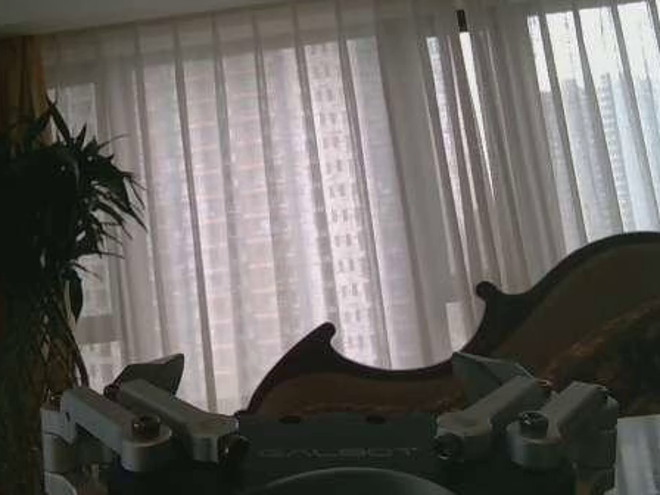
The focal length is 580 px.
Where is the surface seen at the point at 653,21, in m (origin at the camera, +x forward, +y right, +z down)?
(2.711, 1.476, -1.037)

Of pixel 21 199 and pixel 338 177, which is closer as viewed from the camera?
pixel 21 199

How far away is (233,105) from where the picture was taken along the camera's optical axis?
2.626 m

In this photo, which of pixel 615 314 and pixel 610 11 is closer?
pixel 615 314

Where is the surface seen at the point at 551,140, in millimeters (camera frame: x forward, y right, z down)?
(2672, 996, -485)

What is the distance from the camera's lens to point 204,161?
2.604 metres

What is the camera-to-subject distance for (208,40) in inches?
104.04

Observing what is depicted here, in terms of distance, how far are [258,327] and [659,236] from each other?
1.569 metres

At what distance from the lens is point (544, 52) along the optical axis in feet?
8.871

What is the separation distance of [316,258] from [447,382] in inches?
35.61

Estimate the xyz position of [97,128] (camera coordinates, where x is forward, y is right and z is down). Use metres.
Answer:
(2.580, -1.067, -0.546)

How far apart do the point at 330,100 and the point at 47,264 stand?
56.21 inches

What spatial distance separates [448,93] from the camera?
2.667 m

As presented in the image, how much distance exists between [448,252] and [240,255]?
0.920 m

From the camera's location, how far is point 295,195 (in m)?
2.603

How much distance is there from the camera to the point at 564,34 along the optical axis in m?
2.713

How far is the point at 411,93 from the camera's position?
265.9 cm

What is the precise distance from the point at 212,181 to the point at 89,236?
732 millimetres

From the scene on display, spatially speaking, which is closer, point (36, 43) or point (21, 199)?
point (21, 199)

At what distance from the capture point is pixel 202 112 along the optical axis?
262.1 centimetres

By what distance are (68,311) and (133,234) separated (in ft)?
2.131
